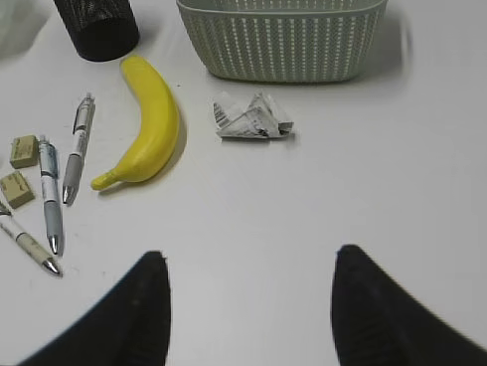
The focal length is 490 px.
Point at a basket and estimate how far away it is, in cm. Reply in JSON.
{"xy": [266, 21], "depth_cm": 44.4}
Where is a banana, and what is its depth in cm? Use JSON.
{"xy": [151, 149], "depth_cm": 43.5}
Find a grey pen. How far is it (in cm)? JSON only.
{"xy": [85, 112], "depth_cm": 50.9}
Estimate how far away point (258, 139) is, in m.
0.467
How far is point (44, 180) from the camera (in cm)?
44.8
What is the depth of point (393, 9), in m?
0.578
